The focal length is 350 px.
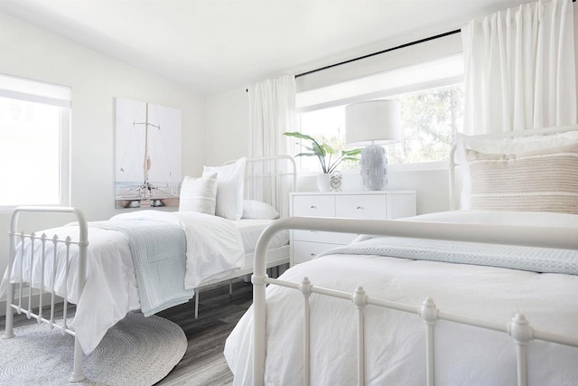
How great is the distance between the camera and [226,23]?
2.76 m

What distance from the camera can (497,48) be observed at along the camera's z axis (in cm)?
226

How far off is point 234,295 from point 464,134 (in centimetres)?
217

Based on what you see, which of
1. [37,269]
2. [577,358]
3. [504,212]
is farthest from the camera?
[37,269]

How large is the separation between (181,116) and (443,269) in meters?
3.68

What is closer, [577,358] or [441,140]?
[577,358]

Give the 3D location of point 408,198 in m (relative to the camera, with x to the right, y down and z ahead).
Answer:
(0.85, 0.04, 2.51)

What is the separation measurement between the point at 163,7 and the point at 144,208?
1.89 metres

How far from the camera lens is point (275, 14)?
260 centimetres

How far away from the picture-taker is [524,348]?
547 millimetres

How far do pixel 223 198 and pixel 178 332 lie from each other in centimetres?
110

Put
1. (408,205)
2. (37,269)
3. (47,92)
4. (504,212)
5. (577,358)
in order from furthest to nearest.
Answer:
1. (47,92)
2. (408,205)
3. (37,269)
4. (504,212)
5. (577,358)

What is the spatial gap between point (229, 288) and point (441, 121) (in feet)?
7.26

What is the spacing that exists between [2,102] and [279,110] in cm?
225

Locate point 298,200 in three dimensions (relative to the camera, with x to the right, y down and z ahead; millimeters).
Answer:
(79, 60, 2936)

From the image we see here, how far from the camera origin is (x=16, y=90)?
2.80 m

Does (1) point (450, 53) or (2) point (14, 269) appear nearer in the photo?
(2) point (14, 269)

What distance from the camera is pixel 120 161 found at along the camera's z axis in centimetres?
340

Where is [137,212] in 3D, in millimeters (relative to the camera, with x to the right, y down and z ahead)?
(-1060, 139, 2482)

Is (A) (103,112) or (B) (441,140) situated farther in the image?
(A) (103,112)

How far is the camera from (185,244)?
2.11m

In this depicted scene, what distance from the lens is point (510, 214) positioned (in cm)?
127

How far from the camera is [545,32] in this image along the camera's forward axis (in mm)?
2092
